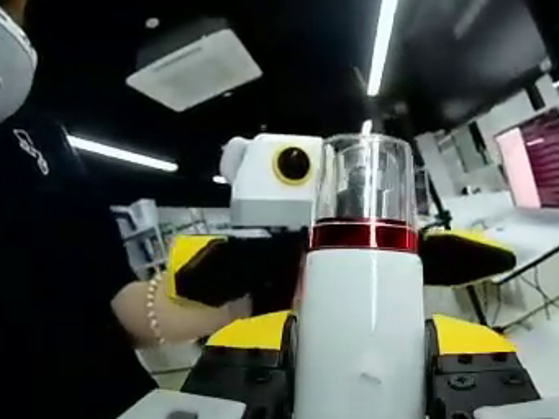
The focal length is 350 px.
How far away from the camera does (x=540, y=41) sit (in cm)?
37.7

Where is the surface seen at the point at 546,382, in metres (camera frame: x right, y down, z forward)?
(0.340, 0.264, 0.331)

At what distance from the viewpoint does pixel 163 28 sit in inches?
88.83

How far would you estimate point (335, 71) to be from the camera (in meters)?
3.733

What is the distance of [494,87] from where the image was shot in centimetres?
57.8

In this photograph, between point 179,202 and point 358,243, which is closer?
point 358,243

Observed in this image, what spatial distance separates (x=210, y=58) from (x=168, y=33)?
392mm

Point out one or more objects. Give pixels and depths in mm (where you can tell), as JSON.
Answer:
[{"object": "red band", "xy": [363, 234]}, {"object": "white pump bottle", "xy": [359, 403], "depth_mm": 80}, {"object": "clear cap", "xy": [363, 180]}]

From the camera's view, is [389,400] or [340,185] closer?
[389,400]

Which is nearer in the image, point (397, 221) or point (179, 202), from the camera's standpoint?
point (397, 221)

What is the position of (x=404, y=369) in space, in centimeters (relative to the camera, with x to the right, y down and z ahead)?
(3.1, 4.5, 8.3)

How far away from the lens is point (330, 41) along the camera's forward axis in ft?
10.377

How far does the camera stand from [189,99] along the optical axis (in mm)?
2943

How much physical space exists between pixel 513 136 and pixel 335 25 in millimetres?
2722

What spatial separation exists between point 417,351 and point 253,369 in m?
0.045

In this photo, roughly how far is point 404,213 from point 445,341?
4.1cm

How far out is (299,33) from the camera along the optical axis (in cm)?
293.8

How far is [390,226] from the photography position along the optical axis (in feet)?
0.318
